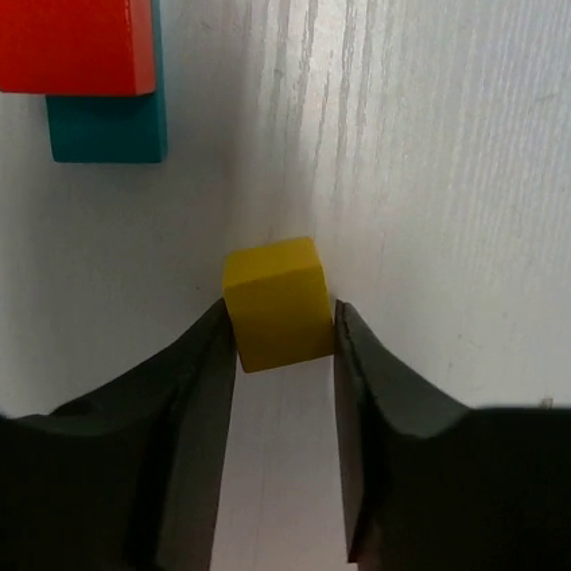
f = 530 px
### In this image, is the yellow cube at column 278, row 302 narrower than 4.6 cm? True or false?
true

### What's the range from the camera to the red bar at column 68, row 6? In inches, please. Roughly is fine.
about 4 in

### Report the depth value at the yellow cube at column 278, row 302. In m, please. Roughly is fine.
about 0.13 m

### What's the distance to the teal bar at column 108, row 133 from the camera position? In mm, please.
about 122 mm

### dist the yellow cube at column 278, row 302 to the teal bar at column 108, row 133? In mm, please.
about 56 mm

